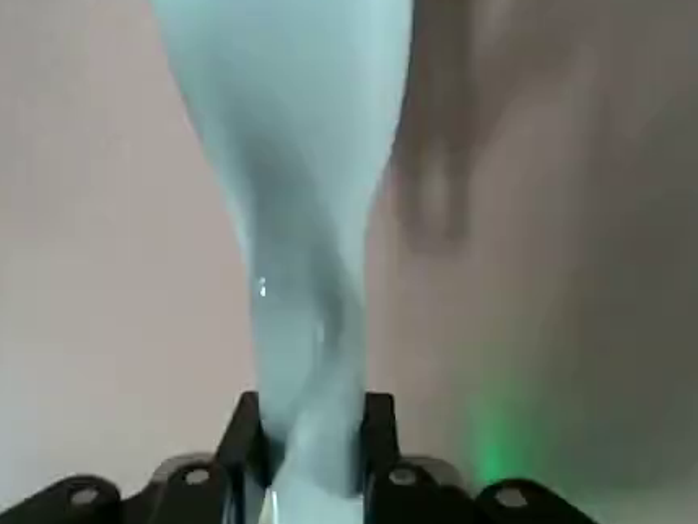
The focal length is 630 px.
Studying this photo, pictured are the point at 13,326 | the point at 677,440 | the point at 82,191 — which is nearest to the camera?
the point at 82,191

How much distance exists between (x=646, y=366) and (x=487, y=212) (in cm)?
13.4

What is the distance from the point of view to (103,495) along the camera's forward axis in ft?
0.353

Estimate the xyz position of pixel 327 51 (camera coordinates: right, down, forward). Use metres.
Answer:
(-0.003, -0.032, 0.095)

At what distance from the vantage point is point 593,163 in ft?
0.654

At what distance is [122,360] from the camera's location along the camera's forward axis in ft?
1.128

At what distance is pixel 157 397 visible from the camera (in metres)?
0.378

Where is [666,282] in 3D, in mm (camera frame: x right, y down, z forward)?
(123, 8, 243)

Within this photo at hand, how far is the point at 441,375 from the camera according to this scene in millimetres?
321

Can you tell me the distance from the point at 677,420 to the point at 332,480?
0.873 feet

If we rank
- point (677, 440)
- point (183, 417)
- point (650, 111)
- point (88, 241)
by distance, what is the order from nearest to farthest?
1. point (650, 111)
2. point (88, 241)
3. point (677, 440)
4. point (183, 417)

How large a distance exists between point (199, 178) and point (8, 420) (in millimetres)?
307

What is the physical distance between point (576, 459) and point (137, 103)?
1.072 ft

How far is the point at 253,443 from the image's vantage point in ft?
0.425

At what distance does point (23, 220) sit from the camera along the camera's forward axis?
254mm

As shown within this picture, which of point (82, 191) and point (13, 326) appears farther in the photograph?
point (13, 326)

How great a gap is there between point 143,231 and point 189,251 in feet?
0.064

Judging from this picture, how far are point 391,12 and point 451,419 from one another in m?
0.297

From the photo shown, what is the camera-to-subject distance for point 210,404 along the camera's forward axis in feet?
1.236

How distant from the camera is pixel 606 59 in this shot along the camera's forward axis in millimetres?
169

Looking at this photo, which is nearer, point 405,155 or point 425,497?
point 425,497

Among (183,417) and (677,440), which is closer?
(677,440)

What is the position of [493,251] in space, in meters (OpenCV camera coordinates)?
(0.055, -0.004, 0.239)
